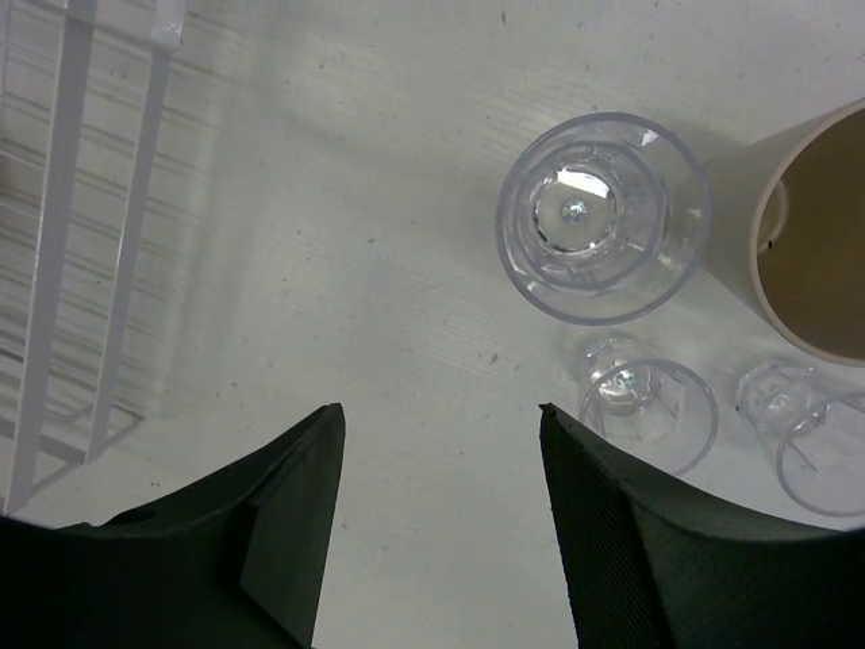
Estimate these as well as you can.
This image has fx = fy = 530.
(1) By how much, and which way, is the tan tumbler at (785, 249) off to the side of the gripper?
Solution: 0.176 m right, approximately.
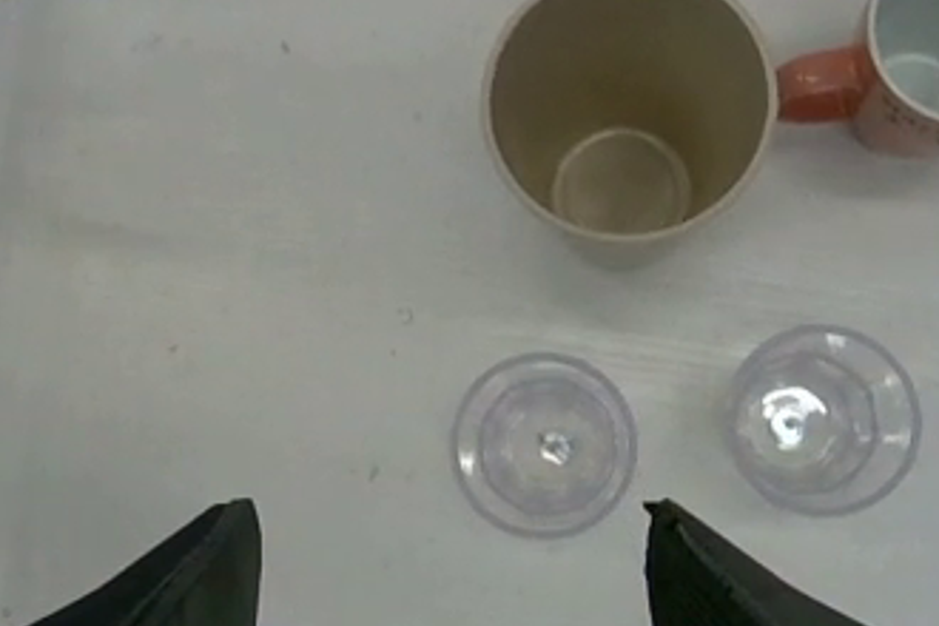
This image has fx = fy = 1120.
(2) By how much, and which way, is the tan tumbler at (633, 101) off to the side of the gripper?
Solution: 0.069 m right, approximately.
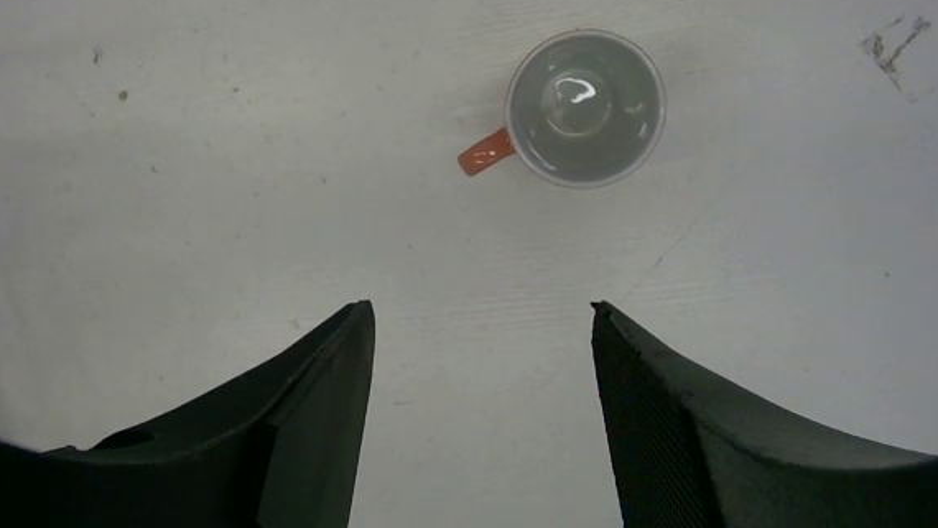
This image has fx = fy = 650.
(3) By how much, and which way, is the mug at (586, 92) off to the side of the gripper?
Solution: 0.058 m right, approximately.
